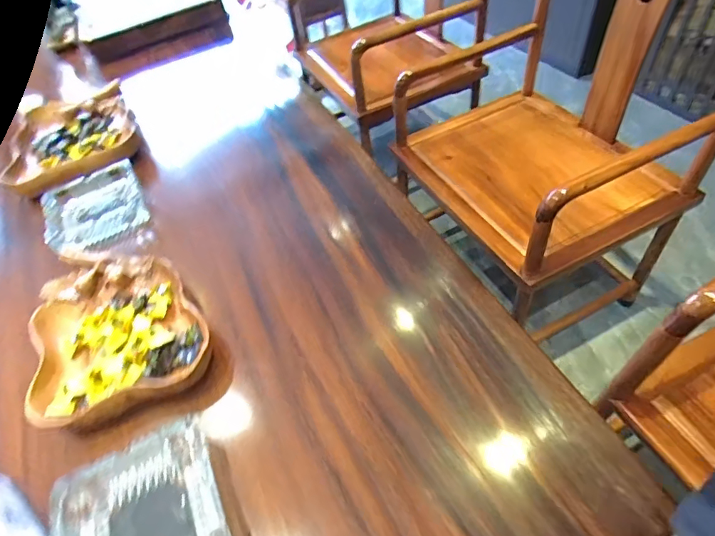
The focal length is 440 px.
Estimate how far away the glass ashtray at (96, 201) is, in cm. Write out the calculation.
Opposite edges: (43, 234), (145, 198)
True span: about 18.3 cm
Span in the image = sqrt((145 - 43)^2 + (234 - 198)^2) = 108 px
Depth = focal length * true span / span in the image = 440 * 18.3 / 108 = 74.6 cm
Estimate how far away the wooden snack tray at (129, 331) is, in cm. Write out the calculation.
Opposite edges: (28, 333), (209, 333)
True span: about 24.2 cm
Span in the image = 209 - 28 = 181 px
Depth = focal length * true span / span in the image = 440 * 24.2 / 181 = 58.8 cm
